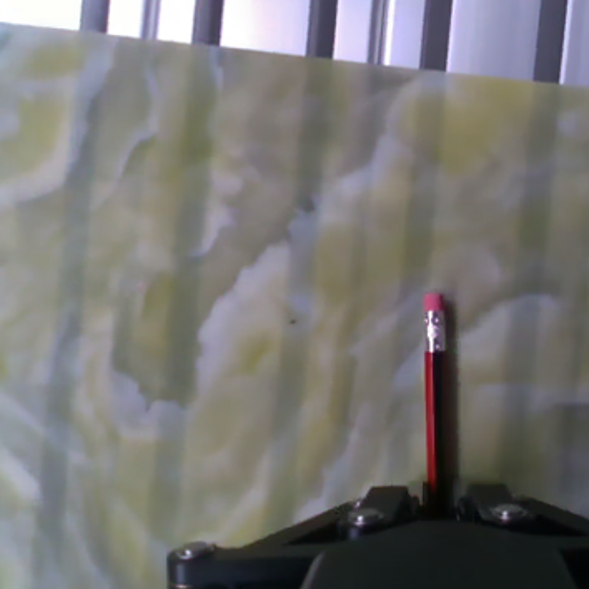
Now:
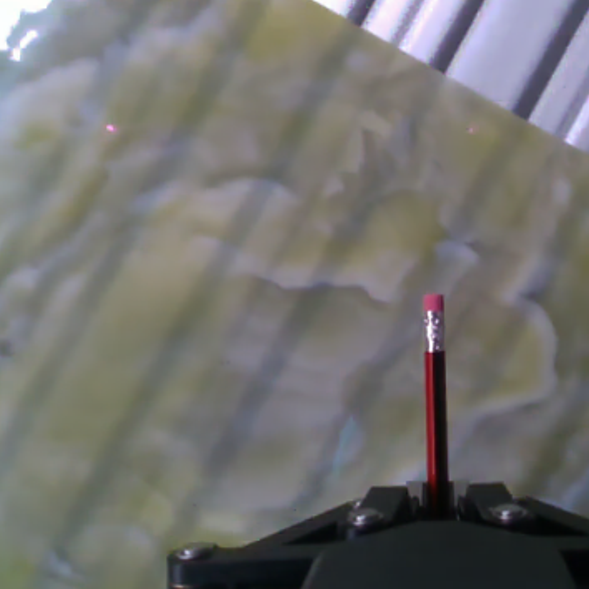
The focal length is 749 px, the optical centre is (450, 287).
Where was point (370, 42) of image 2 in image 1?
[578, 96]
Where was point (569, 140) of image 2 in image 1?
out of view
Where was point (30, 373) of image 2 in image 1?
out of view
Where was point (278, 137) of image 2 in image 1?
[521, 243]
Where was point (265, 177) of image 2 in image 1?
[524, 293]
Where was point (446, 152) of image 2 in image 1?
out of view
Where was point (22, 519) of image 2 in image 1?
out of view
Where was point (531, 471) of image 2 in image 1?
out of view
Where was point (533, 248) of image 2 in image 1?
out of view
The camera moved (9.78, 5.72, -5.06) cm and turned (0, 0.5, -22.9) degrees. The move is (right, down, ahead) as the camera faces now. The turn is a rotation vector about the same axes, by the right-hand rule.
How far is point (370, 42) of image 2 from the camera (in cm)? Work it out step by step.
In image 1: (578, 96)
Lens distortion: small
With the camera's turn undone = (578, 96) rotated by (0, -0.5, 22.9) degrees = (636, 160)
Shift in x = 636 − 370 = 266 px
Pixels from centre = 636 − 450 = 186 px
Depth = (focal length × move right − pixels from centre × move ahead) ÷ shift = (749 × 9.78 − 186 × (-5.06)) ÷ 266 = (7325.22 − (-941.16)) ÷ 266 = 8266.38 ÷ 266 = 31.1 cm
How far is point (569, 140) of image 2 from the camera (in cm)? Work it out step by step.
In image 1: out of view, so can't triangulate
Depth ≈ 31.2 cm
